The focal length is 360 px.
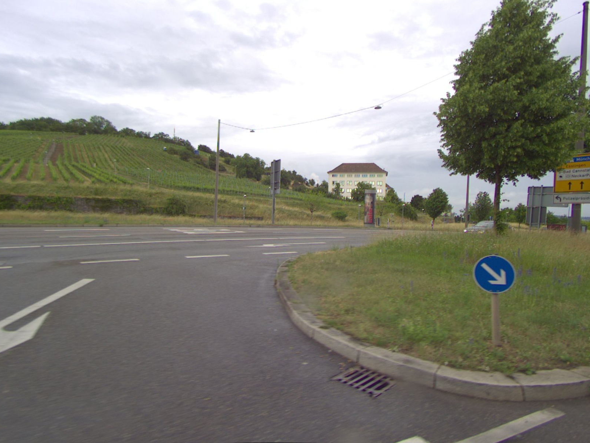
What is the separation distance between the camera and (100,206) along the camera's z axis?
51180 millimetres

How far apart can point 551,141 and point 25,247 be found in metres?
17.8

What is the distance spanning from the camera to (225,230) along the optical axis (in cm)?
2026

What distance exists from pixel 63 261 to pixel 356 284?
24.3 feet

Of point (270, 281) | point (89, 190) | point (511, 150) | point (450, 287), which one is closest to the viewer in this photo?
point (450, 287)

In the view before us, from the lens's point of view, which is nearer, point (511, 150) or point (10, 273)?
point (10, 273)

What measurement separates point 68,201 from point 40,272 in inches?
1961

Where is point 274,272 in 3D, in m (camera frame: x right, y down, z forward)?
(-0.54, 1.23, 9.03)

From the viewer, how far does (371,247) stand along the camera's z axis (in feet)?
41.8

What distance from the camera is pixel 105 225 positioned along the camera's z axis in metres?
20.4

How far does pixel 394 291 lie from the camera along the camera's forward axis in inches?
260

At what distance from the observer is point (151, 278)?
24.7 feet

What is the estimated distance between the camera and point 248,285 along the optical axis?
732 cm

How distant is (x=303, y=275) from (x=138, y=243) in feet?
26.3

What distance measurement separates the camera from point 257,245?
14594 mm

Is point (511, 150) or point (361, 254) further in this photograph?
point (511, 150)

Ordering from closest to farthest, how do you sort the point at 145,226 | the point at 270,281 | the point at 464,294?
the point at 464,294
the point at 270,281
the point at 145,226

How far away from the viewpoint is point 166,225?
71.9 ft

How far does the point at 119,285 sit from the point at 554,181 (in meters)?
21.0

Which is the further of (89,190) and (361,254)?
(89,190)

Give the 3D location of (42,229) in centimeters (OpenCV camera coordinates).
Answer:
(-1174, 35, 1625)

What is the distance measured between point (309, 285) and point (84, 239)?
10718 millimetres

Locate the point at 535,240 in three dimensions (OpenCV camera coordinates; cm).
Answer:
(805, 63, 1265)
